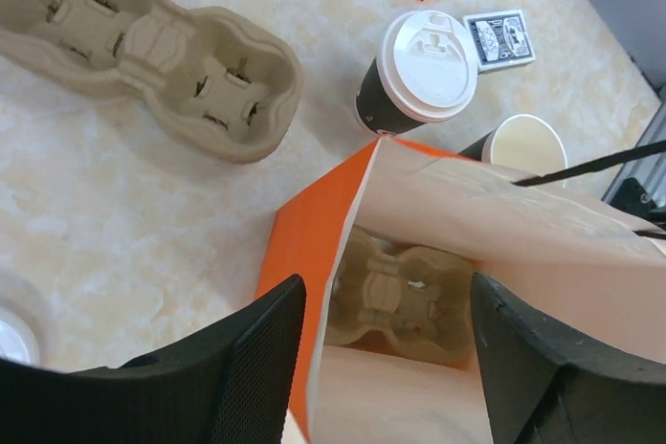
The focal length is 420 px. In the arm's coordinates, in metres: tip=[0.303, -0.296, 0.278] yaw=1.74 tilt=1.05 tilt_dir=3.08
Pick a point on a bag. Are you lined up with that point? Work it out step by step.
Bag: pixel (632, 287)
Going straight down, the gripper lands at: (285, 286)
Gap right in the picture ≈ 0.191 m
Gap up in the picture ≈ -0.001 m
Picture right, in the arm's axes = (cos(yaw), sin(yaw)) = (cos(1.74), sin(1.74)) = (-0.168, 0.986)
Picture up, in the arm's axes = (-sin(yaw), cos(yaw)) = (-0.986, -0.168)
Move = gap right · picture right + gap up · picture up = 0.191 · (-0.168, 0.986) + (-0.001) · (-0.986, -0.168) = (-0.031, 0.188) m
Target = tip + move = (0.303, -0.296) + (-0.031, 0.188) = (0.272, -0.108) m
Distance to move = √((-0.031)² + 0.188²) = 0.191 m
Lined up (within 0.02 m)? 0.191 ≥ 0.02, so no
